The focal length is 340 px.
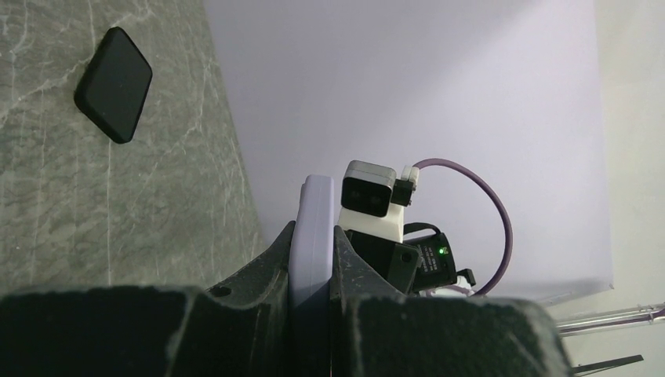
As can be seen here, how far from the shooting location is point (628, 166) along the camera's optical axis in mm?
810

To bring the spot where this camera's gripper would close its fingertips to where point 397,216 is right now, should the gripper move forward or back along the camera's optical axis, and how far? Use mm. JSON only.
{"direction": "forward", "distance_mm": 145}

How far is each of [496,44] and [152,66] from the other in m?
0.698

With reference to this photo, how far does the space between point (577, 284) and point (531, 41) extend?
62.7cm

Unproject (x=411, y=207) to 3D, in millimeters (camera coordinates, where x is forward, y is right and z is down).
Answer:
(816, 192, 41)

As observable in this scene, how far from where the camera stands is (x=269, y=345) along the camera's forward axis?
0.219 feet

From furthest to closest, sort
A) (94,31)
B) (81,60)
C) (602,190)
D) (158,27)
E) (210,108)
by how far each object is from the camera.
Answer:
(602,190), (210,108), (158,27), (94,31), (81,60)

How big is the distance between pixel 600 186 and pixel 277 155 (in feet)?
2.594

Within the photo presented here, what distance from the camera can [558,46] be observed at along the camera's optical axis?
747 millimetres

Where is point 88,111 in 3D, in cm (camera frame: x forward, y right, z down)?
(35.5, -25.8, -8.4)

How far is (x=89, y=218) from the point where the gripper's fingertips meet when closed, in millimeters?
300

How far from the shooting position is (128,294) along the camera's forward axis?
0.035 metres

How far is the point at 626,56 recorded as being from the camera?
75.6 centimetres

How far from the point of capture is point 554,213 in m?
0.830

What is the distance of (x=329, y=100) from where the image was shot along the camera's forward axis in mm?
800

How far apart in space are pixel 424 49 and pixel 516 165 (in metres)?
0.350

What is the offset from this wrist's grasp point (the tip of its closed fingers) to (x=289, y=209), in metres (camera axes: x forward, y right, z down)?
(0.694, -0.098, 0.029)

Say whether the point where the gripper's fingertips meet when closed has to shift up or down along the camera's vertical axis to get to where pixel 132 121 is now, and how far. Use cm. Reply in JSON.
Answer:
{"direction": "up", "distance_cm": 10.3}

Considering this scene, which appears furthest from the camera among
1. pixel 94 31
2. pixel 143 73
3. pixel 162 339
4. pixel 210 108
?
pixel 210 108

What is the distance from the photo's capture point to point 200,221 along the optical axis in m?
0.546

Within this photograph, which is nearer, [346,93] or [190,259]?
[190,259]

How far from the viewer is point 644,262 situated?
86.1cm

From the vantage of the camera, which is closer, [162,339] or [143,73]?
[162,339]

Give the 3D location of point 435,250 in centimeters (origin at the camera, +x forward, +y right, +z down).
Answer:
(35.2, 10.8, 6.2)

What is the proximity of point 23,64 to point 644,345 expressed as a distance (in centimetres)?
132.0

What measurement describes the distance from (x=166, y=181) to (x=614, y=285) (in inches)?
42.66

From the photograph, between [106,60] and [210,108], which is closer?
[106,60]
